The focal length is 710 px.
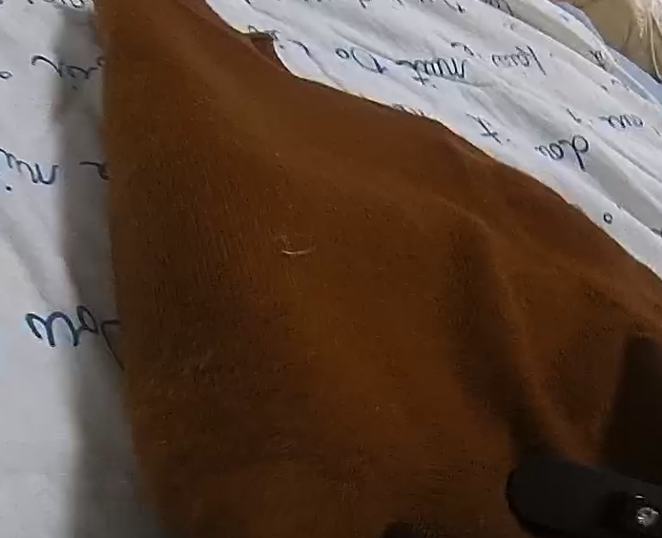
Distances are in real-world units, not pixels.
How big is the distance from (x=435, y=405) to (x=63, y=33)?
0.232 meters

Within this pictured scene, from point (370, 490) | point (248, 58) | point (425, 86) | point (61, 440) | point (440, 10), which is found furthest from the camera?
point (440, 10)

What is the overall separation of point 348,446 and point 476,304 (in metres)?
0.075

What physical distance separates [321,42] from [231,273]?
0.948 feet

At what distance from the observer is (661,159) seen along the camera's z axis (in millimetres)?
477

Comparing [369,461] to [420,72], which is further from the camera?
[420,72]

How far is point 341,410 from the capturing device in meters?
0.144

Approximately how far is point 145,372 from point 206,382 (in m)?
0.016

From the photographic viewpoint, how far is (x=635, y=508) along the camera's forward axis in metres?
0.142

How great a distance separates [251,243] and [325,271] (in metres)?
0.021

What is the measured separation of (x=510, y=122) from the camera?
0.430 meters

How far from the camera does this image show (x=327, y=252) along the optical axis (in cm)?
18.2

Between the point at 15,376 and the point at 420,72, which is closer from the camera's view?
the point at 15,376

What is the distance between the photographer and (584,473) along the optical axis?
0.151 meters

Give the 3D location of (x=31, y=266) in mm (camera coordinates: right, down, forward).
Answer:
(-85, -2, 191)

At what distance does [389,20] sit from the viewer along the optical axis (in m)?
0.447

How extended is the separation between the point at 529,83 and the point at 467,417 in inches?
15.32

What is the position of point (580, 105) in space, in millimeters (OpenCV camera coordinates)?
(184, -125, 500)

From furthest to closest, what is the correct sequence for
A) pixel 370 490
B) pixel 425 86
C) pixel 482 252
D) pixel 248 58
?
pixel 425 86
pixel 248 58
pixel 482 252
pixel 370 490

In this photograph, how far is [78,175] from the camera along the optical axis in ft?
0.743

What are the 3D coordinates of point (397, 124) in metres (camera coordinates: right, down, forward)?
(0.028, -0.061, 0.295)

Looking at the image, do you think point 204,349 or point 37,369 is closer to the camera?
point 204,349

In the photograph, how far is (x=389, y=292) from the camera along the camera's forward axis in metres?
0.187
